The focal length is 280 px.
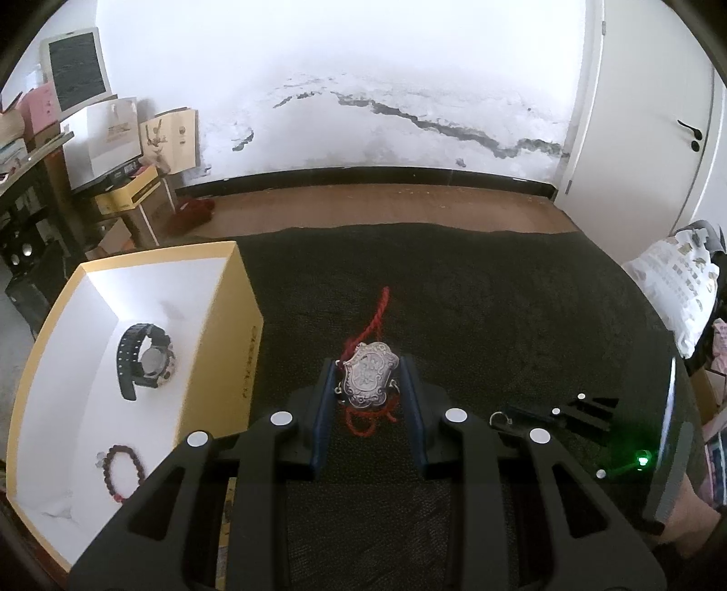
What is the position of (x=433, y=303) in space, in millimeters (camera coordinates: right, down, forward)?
(78, 10, 318)

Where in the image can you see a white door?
(644,113)

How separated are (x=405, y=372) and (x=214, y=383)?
0.130 m

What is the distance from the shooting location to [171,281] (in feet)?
0.789

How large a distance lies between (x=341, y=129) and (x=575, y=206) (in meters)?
1.492

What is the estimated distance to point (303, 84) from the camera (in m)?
1.054

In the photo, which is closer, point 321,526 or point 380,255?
point 321,526

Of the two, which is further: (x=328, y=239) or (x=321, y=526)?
(x=328, y=239)

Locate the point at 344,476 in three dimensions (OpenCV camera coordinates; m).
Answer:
(-0.017, 0.146, 0.191)

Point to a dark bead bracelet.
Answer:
(122, 473)

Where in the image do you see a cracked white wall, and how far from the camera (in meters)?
(409, 113), 1.221 meters

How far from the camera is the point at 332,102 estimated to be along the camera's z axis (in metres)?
1.143

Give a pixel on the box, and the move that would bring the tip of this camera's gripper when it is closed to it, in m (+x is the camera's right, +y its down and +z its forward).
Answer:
(213, 363), offset (-0.099, 0.010, 0.029)

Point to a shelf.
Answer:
[36,157]

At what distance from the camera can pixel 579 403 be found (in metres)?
0.165

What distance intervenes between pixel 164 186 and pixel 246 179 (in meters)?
0.474

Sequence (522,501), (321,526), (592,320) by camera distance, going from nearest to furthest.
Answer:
1. (522,501)
2. (321,526)
3. (592,320)

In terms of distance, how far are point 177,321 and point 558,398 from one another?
0.438 metres

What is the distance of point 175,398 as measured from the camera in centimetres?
21.6

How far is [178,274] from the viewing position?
0.235 meters

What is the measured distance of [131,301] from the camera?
0.839 ft

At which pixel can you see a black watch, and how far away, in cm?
[145, 361], 19.5 cm

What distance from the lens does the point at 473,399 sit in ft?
0.782
